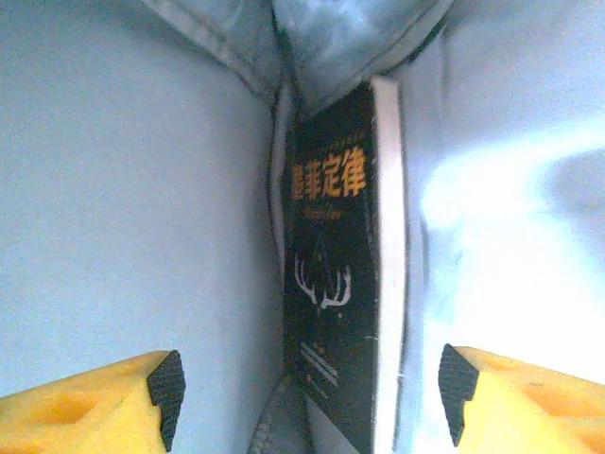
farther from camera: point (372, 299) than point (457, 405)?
Yes
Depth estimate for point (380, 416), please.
Approximately 20.0 cm
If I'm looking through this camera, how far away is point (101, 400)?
Approximately 6.7 cm
